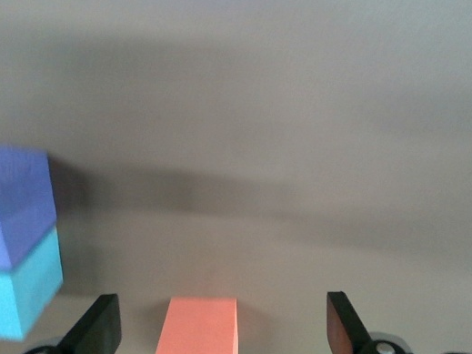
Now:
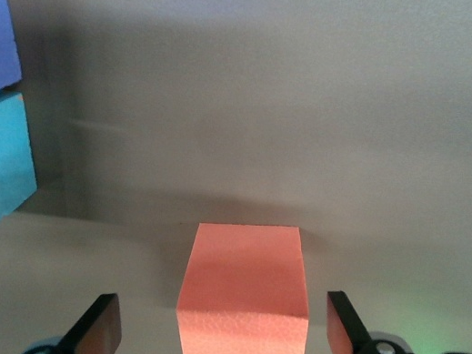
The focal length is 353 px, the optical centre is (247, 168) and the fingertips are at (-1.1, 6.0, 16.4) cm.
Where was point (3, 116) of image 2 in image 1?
[46, 244]
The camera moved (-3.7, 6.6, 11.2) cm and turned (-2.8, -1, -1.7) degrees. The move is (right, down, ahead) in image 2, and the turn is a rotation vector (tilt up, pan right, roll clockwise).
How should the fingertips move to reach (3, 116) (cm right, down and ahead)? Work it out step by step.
Match in image 1: (46, 244)
Lens distortion: small
Corrected for the turn = (46, 244) rotated by (2.8, 1, 1.7) degrees = (54, 220)
Shift in y = 220 - 116 = 104 px
Pixels from centre = 220 - 168 = 52 px
Depth = (focal length * move down - pixels from centre * move ahead) / shift = (353 * 6.6 - 52 * 11.2) / 104 = (2329.8 - 582.4) / 104 = 1747.4 / 104 = 16.8 cm
Right of the camera ≈ -11.8 cm
Down from the camera ≈ -2.5 cm
Offset = (right, down, depth) - fingertips = (-11.8, -2.5, 16.8) - (-1.1, 6.0, 16.4) = (-10.7, -8.5, 0.4) cm
If I closed now, would that point be between the fingertips? no
